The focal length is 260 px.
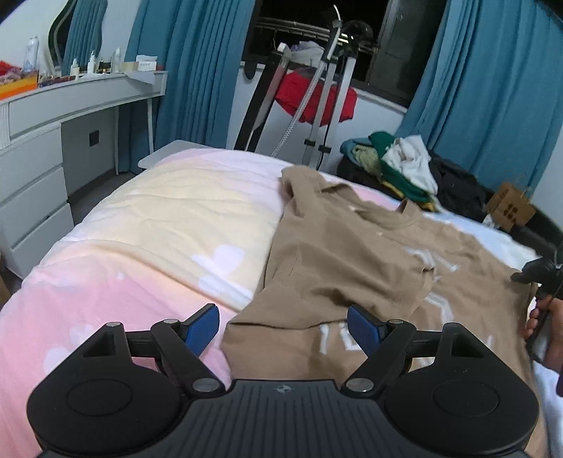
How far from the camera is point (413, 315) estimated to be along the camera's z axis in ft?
0.83

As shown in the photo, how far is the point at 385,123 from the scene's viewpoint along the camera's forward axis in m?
1.42

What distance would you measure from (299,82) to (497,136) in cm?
137.8

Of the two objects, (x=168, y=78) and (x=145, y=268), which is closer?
(x=145, y=268)

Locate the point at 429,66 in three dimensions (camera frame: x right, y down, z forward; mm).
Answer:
(855, -1050, 1102)

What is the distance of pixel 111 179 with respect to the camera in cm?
150.7

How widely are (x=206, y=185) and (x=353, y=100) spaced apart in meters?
1.07

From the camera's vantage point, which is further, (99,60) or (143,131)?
(143,131)

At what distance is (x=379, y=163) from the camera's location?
1.22 metres

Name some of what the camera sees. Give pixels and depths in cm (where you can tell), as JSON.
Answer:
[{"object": "tan T-shirt", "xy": [352, 254], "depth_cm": 25.4}, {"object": "pastel bedspread", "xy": [158, 229], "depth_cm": 27.0}, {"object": "white dresser", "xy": [32, 169]}, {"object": "metal rack", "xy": [324, 92], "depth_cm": 103.6}]

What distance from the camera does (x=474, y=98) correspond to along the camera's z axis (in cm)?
114.0

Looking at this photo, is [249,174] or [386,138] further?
[386,138]

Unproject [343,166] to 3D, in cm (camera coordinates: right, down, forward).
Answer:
(32.0, -41.8, 134.6)

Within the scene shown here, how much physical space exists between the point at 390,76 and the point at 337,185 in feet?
4.92

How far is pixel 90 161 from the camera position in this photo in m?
1.24

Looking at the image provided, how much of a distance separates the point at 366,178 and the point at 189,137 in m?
1.10

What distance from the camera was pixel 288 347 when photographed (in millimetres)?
189

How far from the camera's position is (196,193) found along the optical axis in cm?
34.0
